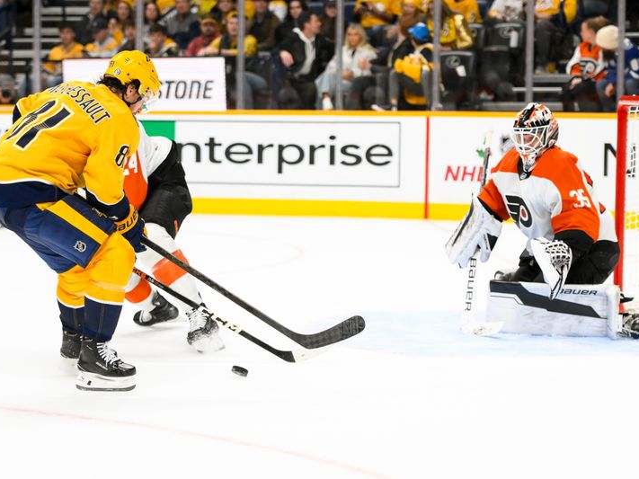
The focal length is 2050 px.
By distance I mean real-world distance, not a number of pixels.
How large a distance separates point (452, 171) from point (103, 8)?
14.0ft

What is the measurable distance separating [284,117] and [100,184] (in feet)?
34.0

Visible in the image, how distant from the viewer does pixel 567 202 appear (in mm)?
7953

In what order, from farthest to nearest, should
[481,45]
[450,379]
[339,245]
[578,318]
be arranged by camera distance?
[481,45] → [339,245] → [578,318] → [450,379]

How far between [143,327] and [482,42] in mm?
8229

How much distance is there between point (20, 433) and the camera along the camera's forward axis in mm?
5433

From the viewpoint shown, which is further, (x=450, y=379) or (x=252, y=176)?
(x=252, y=176)

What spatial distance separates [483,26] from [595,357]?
29.7 feet

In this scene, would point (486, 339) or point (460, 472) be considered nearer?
point (460, 472)

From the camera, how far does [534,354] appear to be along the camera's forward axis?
7.37 meters

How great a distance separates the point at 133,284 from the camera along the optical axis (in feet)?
25.7

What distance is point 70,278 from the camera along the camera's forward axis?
21.9 feet

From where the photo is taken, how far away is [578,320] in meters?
7.90

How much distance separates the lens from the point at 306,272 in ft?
36.4

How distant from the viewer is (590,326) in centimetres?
791

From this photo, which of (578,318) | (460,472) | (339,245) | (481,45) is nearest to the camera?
(460,472)

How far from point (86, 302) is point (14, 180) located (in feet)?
1.54

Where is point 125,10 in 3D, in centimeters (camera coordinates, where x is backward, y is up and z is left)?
(-1787, 199, 169)

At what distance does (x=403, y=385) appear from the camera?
652 centimetres

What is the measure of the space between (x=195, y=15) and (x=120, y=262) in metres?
11.8

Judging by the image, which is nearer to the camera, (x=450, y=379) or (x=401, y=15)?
(x=450, y=379)

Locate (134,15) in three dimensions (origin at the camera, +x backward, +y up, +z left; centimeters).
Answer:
(-1778, 194, 160)

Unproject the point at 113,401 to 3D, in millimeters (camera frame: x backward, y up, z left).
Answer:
(-6101, -480, 611)
